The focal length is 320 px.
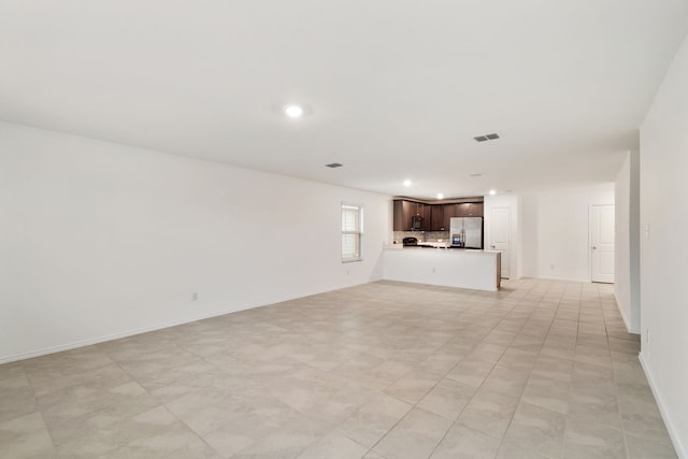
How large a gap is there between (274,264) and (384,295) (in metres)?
2.38

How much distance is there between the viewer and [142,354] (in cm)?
349

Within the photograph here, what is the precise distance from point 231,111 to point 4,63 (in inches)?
57.6

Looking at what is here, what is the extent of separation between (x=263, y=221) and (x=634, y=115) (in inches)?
198

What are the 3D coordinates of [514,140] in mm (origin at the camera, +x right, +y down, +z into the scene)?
(1976, -1035, 3730)

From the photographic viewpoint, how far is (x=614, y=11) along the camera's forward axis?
5.22 feet

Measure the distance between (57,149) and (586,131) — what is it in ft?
18.9

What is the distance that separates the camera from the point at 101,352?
355 centimetres

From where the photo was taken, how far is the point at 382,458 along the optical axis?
1.87m

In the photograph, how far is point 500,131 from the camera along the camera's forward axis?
11.3ft

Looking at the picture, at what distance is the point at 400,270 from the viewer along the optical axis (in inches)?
340

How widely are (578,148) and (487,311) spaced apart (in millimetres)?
2783

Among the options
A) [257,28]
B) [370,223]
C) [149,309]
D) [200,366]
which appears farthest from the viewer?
[370,223]

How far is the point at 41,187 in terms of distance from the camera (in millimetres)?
3465

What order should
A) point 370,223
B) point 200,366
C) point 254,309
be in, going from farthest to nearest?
point 370,223 > point 254,309 > point 200,366

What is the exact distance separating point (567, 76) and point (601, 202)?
785cm

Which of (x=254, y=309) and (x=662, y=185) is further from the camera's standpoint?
(x=254, y=309)

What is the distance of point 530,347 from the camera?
3.70 m

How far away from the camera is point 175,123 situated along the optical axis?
10.7ft

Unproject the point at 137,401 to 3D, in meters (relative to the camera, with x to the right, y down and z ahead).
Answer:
(-1.62, 1.35, 2.52)

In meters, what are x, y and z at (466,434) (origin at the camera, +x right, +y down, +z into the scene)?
(0.80, 1.34, 2.10)

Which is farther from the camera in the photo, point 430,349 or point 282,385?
point 430,349
